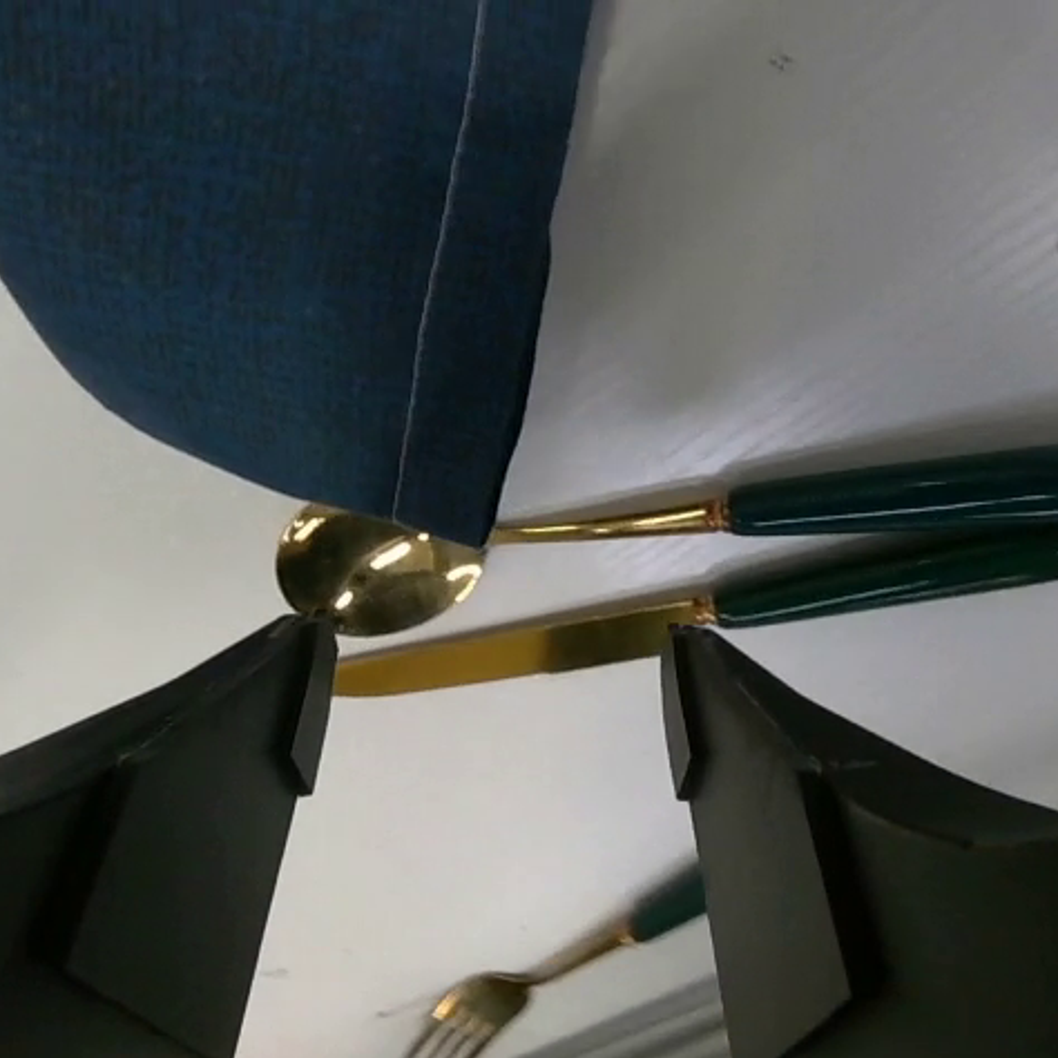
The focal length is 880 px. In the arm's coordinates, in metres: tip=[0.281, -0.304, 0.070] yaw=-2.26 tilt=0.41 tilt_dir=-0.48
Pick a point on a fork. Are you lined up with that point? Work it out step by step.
Fork: at (478, 1005)
Spot straight below the gripper: (523, 505)
Gap right in the image ≈ -0.015 m
Gap up in the image ≈ -0.192 m
Image right, in the arm's axes = (cos(yaw), sin(yaw)) = (cos(-2.26), sin(-2.26)) = (-0.636, -0.772)
Image up, in the arm's axes = (-sin(yaw), cos(yaw)) = (0.772, -0.636)
Move = gap right × image right + gap up × image up = -0.015 × (-0.636, -0.772) + (-0.192) × (0.772, -0.636) = (-0.139, 0.134) m
New position = tip + move = (0.281, -0.304) + (-0.139, 0.134) = (0.142, -0.170) m
Length of the move = √((-0.139)² + 0.134²) = 0.193 m
Lined up (within 0.02 m)? 0.193 ≥ 0.02, so no
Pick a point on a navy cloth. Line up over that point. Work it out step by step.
Navy cloth: at (262, 213)
Spot straight below the gripper: (523, 505)
Gap right in the image ≈ -0.047 m
Gap up in the image ≈ 0.064 m
Image right, in the arm's axes = (cos(yaw), sin(yaw)) = (cos(-2.26), sin(-2.26)) = (-0.636, -0.772)
Image up, in the arm's axes = (-sin(yaw), cos(yaw)) = (0.772, -0.636)
Move = gap right × image right + gap up × image up = -0.047 × (-0.636, -0.772) + 0.064 × (0.772, -0.636) = (0.079, -0.004) m
New position = tip + move = (0.281, -0.304) + (0.079, -0.004) = (0.360, -0.308) m
Length of the move = √(0.079² + (-0.004)²) = 0.079 m
Already lined up (within 0.02 m)? 0.079 ≥ 0.02, so no
